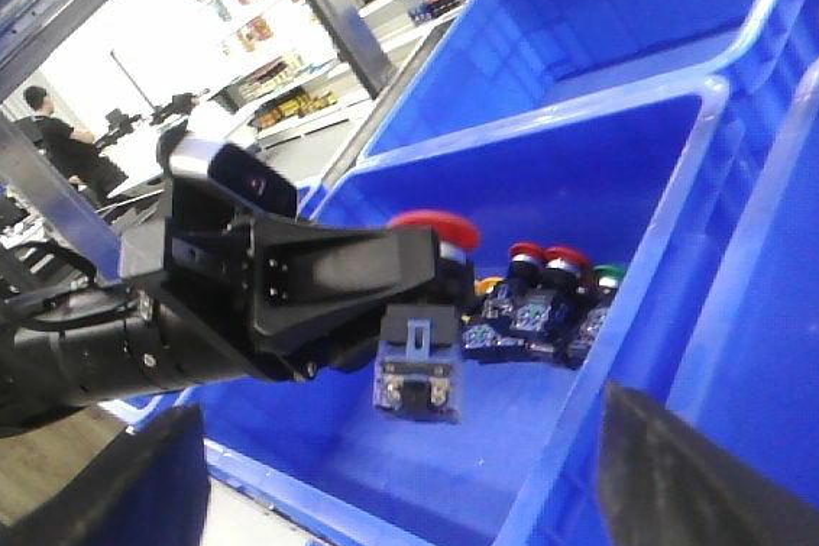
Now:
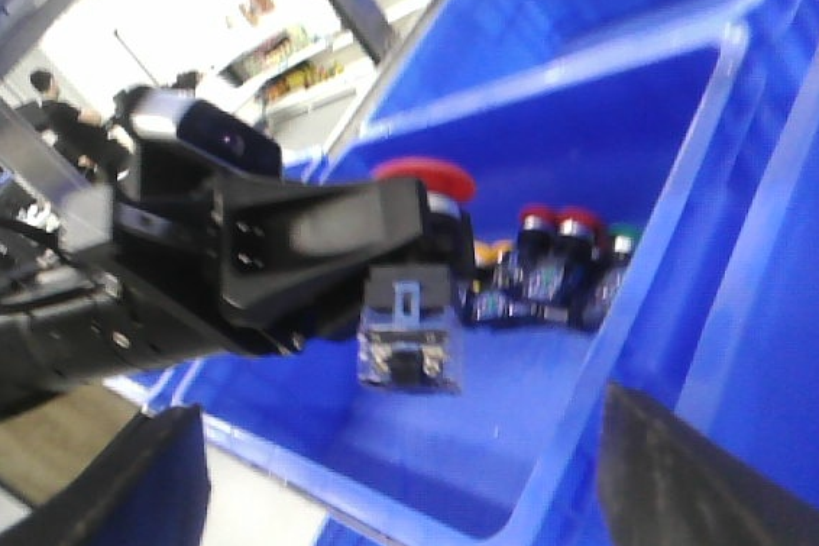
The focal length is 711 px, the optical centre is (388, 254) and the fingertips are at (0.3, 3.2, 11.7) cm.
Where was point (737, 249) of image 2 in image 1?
[713, 290]
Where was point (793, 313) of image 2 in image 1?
[764, 351]
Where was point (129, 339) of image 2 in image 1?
[156, 360]
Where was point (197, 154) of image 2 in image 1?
[224, 192]
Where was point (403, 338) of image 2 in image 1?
[414, 370]
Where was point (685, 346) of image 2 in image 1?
[662, 382]
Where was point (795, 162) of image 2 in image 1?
[768, 210]
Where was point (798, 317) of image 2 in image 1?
[768, 356]
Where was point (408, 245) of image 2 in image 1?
[421, 287]
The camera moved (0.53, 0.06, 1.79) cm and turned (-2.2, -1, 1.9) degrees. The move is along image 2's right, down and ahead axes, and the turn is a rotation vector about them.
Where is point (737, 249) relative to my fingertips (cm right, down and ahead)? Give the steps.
Match in image 1: (713, 290)
Lens distortion: small
Corrected for the turn = (713, 290) rotated by (2.2, 1, -1.9) degrees = (728, 252)
Shift in x = 728 - 737 = -9 px, too small to triangulate
Estimated depth ≈ 29.5 cm
Right of the camera ≈ 14.3 cm
Down from the camera ≈ -0.2 cm
From the fingertips = (right, down, depth) - fingertips = (14.3, -0.2, 29.5) - (0.3, 3.2, 11.7) = (14.0, -3.4, 17.8) cm
Between the fingers? no
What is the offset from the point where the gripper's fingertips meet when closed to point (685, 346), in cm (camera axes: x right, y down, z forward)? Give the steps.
Match in image 1: (662, 382)
Lens distortion: small
Corrected for the turn = (662, 382) rotated by (2.2, 1, -1.9) degrees = (678, 345)
Shift in x = 678 - 685 = -7 px, too small to triangulate
Estimated depth ≈ 32.4 cm
Right of the camera = (x - centre x) * depth / focal length = (685 - 388) * 32.4 / 711 = 13.5 cm
Down from the camera = (y - centre y) * depth / focal length = (346 - 254) * 32.4 / 711 = 4.2 cm
From the fingertips = (right, down, depth) - fingertips = (13.5, 4.2, 32.4) - (0.3, 3.2, 11.7) = (13.2, 1.0, 20.7) cm
Between the fingers? no
